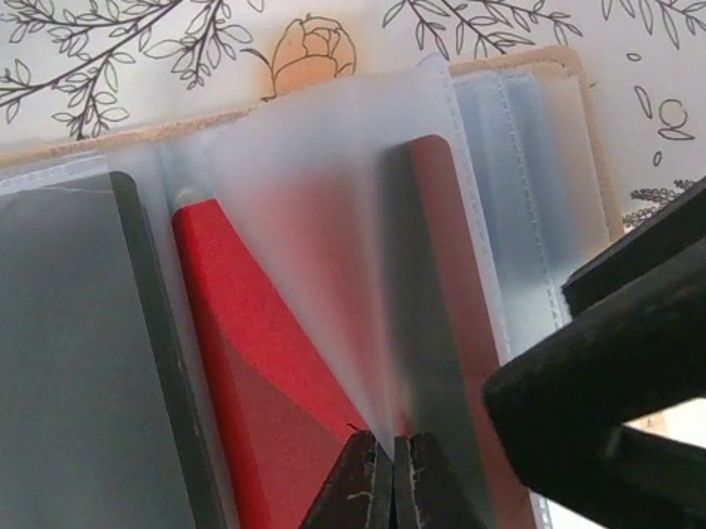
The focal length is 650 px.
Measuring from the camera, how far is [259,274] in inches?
4.44

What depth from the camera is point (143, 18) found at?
12.3 cm

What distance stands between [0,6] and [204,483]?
0.315ft

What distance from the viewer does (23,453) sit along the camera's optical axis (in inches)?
4.29

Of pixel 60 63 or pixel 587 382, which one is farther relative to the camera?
pixel 60 63

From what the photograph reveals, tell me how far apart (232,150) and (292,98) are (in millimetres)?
15

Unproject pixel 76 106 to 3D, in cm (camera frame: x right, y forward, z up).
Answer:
(-5.2, 12.2, 3.0)

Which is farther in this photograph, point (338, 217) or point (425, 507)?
point (338, 217)

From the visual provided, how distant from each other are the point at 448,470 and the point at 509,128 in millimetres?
71

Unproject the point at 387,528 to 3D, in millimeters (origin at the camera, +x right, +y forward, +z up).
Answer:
(4, 71, -29)

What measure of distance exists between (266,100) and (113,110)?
0.029 m

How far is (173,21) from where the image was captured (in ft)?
0.403

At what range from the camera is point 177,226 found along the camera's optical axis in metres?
0.116

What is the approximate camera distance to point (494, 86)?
0.405 ft

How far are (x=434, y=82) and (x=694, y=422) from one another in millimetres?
85

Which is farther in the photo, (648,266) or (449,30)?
(449,30)

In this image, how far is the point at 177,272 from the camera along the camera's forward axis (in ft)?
0.379

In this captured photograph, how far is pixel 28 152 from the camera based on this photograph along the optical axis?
0.122m

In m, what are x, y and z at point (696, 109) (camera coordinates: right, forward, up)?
(0.070, 0.126, 0.032)

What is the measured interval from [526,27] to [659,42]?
28mm

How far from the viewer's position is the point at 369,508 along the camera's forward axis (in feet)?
0.232
